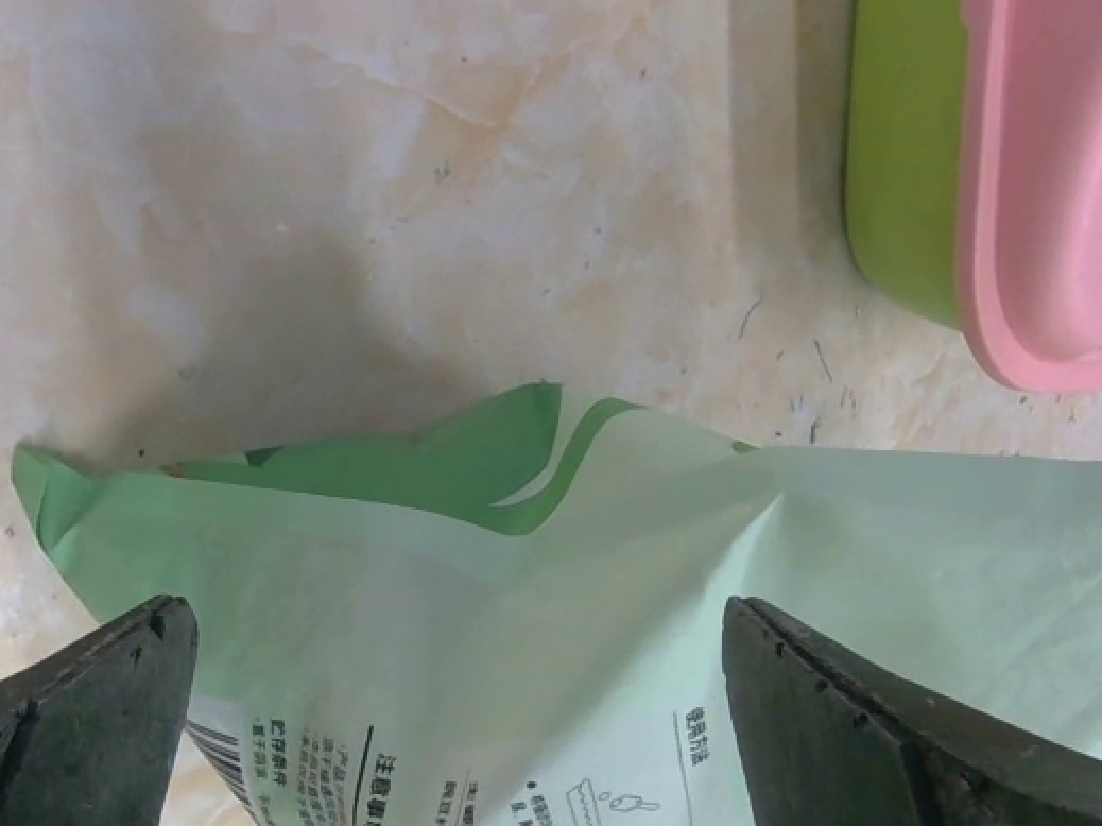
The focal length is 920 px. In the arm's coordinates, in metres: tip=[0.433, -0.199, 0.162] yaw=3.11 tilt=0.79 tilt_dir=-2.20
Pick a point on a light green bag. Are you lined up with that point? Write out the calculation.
Light green bag: at (457, 587)
Spot straight below the gripper: (287, 513)
Offset right in the image ~ 0.026 m
Offset up in the image ~ -0.012 m
Image right, in the arm's axes = (cos(yaw), sin(yaw)) = (cos(3.11), sin(3.11)) = (-1.000, 0.032)
Image up, in the arm's axes = (-sin(yaw), cos(yaw)) = (-0.032, -1.000)
Move = offset right * image right + offset up * image up = 0.026 * (-1.000, 0.032) + (-0.012) * (-0.032, -1.000) = (-0.026, 0.013) m
Goal = tip + move = (0.433, -0.199) + (-0.026, 0.013) = (0.407, -0.186) m
Length of the move = sqrt((-0.026)**2 + 0.013**2) = 0.029 m
Lined up (within 0.02 m)? 0.029 >= 0.02, so no
